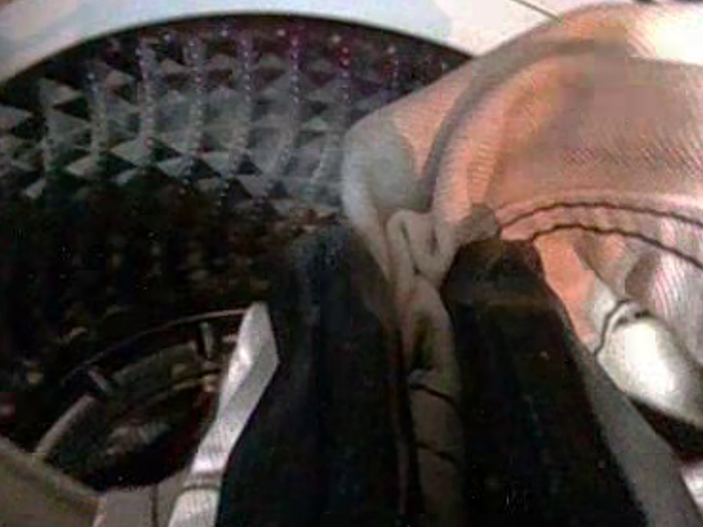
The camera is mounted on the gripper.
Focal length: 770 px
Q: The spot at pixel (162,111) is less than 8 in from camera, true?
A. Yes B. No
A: B.
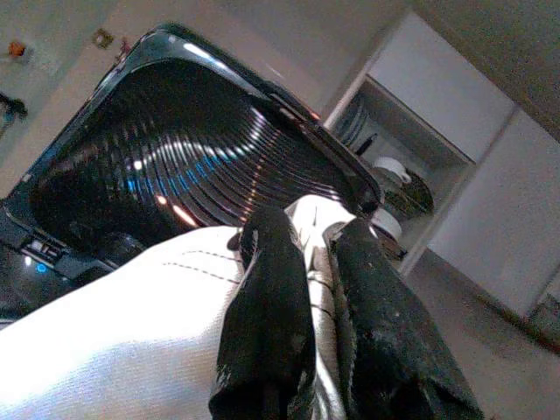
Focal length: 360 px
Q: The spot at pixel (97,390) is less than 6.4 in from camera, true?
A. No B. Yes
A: B.
